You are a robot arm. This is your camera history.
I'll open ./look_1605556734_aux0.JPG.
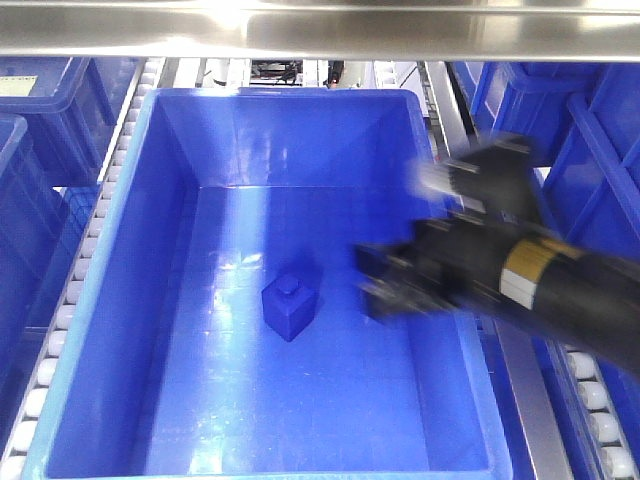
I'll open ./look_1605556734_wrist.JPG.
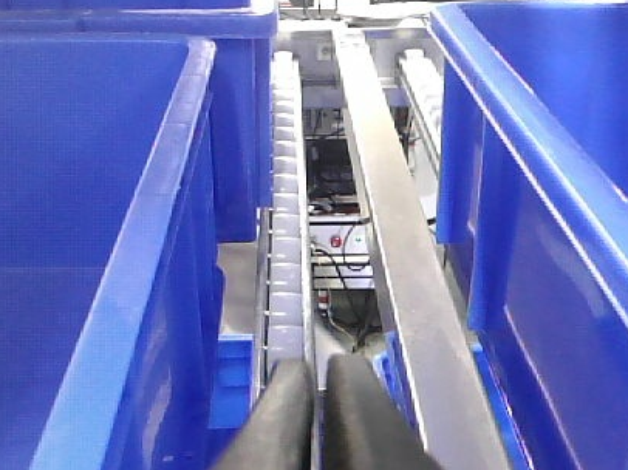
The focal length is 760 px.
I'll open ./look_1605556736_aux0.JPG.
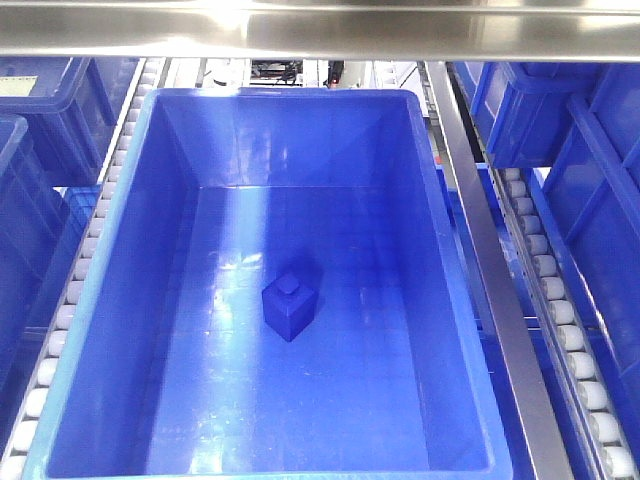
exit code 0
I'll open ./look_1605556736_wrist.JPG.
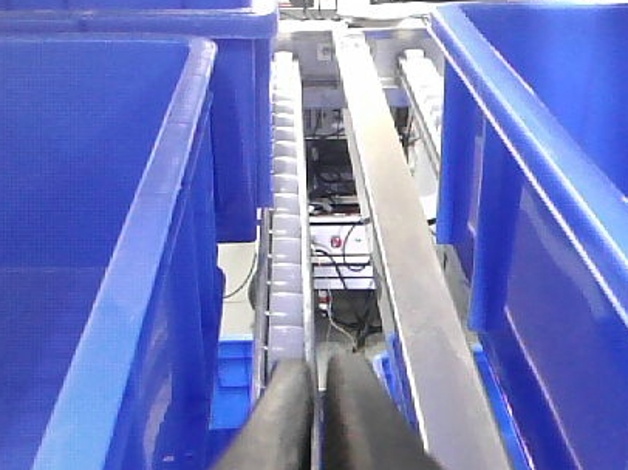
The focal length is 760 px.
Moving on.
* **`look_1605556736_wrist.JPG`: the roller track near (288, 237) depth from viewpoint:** 59 cm
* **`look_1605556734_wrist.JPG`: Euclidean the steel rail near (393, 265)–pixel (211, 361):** 13 cm
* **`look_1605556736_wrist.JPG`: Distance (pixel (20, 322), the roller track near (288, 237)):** 21 cm
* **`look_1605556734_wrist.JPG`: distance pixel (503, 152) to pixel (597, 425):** 14 cm
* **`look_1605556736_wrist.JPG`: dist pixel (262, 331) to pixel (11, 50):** 23 cm
